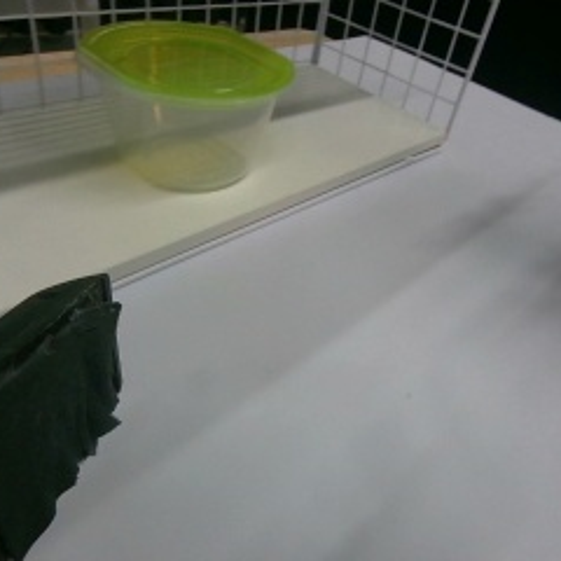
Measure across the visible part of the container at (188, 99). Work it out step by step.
True size ≈ 9.1 cm
Edges: (81, 51), (252, 137)
Apparent size = sqrt((252 - 81)^2 + (137 - 51)^2) = 191 px
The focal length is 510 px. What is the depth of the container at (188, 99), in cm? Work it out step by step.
Depth = focal length * true size / apparent size = 510 * 9.1 / 191 = 24.3 cm
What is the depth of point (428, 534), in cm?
17.6
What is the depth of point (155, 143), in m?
0.255
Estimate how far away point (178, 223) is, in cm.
25.9
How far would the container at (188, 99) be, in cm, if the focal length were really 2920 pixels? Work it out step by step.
Depth = focal length * true size / apparent size = 2920 * 9.1 / 191 = 139.1 cm
